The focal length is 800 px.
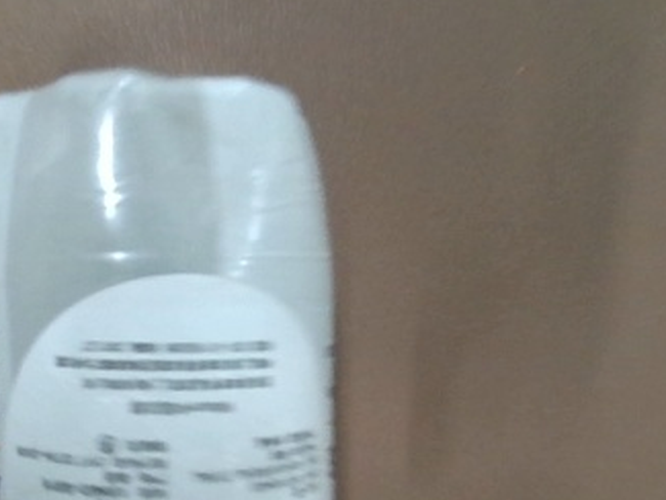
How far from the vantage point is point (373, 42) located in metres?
0.20

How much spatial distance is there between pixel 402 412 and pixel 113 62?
0.12 m

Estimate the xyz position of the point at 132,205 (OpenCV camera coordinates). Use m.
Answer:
(-0.035, -0.008, 0.136)

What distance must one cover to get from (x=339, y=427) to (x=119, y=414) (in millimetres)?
89

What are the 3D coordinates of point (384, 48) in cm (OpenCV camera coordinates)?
(1.2, -4.9, 20.5)

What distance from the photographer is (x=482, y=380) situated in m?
0.21

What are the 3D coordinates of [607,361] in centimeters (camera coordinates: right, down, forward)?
(6.9, 2.9, 21.0)

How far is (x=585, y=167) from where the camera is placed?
0.21m

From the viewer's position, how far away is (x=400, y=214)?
20.4 centimetres

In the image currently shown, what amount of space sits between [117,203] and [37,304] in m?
0.02

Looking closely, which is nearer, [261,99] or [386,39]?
[261,99]

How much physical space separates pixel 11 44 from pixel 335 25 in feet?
0.27

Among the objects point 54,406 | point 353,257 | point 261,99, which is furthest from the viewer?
point 353,257

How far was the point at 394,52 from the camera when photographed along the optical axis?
0.673 ft

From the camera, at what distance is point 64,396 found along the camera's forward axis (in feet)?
0.43

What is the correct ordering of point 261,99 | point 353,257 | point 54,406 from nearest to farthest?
point 54,406
point 261,99
point 353,257

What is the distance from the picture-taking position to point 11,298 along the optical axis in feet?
0.44

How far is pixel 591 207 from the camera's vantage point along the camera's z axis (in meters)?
0.21

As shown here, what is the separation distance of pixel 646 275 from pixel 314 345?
0.10 metres

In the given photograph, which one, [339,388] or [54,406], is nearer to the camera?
[54,406]

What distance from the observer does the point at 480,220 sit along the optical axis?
0.21 metres

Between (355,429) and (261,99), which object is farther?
(355,429)
